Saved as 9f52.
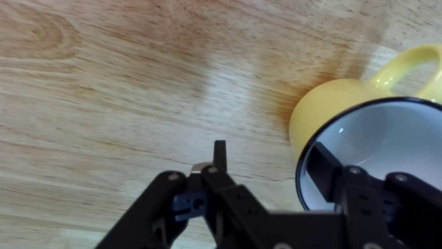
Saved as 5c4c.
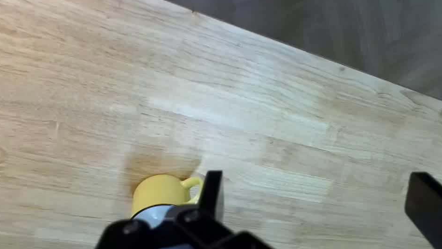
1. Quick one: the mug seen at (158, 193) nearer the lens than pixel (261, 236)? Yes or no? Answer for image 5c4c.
yes
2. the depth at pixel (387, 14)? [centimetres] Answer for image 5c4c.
128.8 centimeters
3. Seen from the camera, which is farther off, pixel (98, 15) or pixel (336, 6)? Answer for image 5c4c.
pixel (336, 6)
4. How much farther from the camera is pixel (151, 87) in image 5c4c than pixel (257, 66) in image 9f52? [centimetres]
27.3 centimeters
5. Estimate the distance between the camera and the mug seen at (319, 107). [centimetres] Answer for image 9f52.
17.5 centimeters
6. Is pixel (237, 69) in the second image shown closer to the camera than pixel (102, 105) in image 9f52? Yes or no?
no
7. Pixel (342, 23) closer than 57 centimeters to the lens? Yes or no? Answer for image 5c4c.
no
